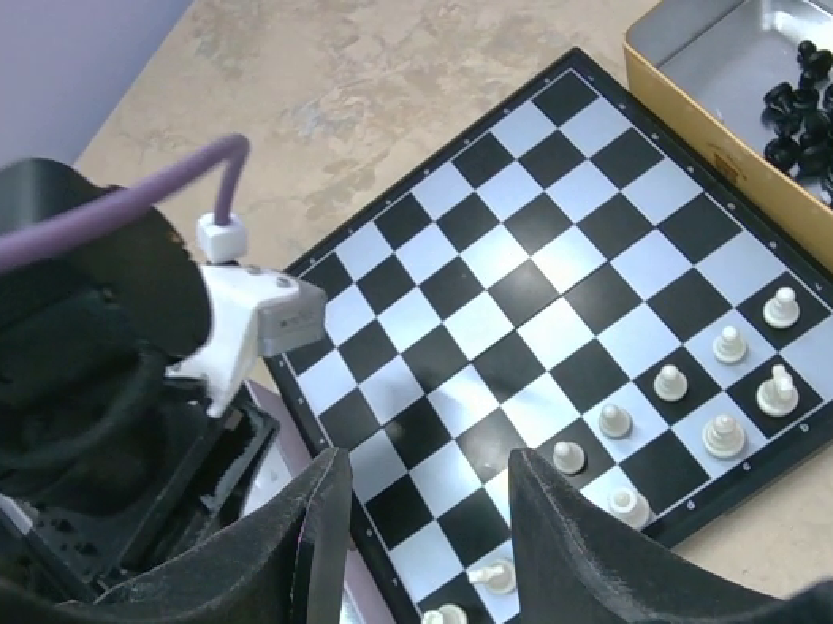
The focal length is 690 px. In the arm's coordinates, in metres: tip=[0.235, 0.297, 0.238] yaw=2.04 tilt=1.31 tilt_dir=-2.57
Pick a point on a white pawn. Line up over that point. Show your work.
White pawn: at (779, 309)
Going straight down, the gripper lands at: (595, 579)
Gap right in the picture ~ 0.100 m
Gap up in the picture ~ 0.118 m
Picture right, in the arm's axes = (cos(yaw), sin(yaw)) = (cos(2.04), sin(2.04)) = (-0.452, 0.892)
Picture up, in the arm's axes = (-sin(yaw), cos(yaw)) = (-0.892, -0.452)
Move = gap right * picture right + gap up * picture up = 0.100 * (-0.452, 0.892) + 0.118 * (-0.892, -0.452) = (-0.150, 0.036) m
New position = tip + move = (0.235, 0.297) + (-0.150, 0.036) = (0.085, 0.333) m
Length of the move = sqrt((-0.150)**2 + 0.036**2) = 0.154 m
Lined up already (within 0.02 m)? 0.154 >= 0.02, so no
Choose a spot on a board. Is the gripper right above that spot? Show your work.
Board: at (547, 270)
Going straight down, the gripper lands at: (595, 579)
Gap right in the picture ~ -0.011 m
Gap up in the picture ~ 0.171 m
Picture right, in the arm's axes = (cos(yaw), sin(yaw)) = (cos(2.04), sin(2.04)) = (-0.452, 0.892)
Picture up, in the arm's axes = (-sin(yaw), cos(yaw)) = (-0.892, -0.452)
Move = gap right * picture right + gap up * picture up = -0.011 * (-0.452, 0.892) + 0.171 * (-0.892, -0.452) = (-0.148, -0.087) m
New position = tip + move = (0.235, 0.297) + (-0.148, -0.087) = (0.087, 0.210) m
Length of the move = sqrt((-0.148)**2 + (-0.087)**2) = 0.172 m
Lined up (within 0.02 m)? 0.172 >= 0.02, so no
